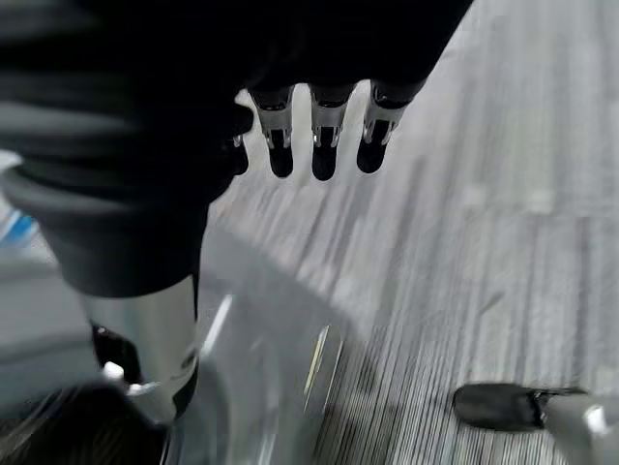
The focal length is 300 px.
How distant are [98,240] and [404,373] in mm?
568

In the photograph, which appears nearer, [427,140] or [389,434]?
[389,434]

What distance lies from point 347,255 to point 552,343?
363 mm

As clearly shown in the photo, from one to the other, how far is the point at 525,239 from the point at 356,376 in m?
0.385

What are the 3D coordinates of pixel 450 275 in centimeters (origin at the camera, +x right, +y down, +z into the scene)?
(28.8, 5.4, 56.3)

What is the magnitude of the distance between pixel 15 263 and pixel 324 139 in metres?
0.159

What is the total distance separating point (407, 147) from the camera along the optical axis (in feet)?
2.317

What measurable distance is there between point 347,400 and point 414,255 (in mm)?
299

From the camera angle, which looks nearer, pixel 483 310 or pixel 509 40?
pixel 483 310

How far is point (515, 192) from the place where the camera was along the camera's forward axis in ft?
1.895

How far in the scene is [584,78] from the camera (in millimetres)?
609

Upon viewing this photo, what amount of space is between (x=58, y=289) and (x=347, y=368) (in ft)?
1.643

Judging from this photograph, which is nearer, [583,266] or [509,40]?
[583,266]

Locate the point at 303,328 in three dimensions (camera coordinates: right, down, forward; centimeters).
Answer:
(1.2, 10.6, 39.1)

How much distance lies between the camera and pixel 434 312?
54.8 cm

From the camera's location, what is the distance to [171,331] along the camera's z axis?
0.078 m

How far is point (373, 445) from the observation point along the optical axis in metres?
0.503

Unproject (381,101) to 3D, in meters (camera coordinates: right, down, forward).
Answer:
(0.029, -0.048, 0.102)

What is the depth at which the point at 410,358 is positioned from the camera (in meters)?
0.532

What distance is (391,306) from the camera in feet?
1.889

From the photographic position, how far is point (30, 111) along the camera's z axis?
0.139ft
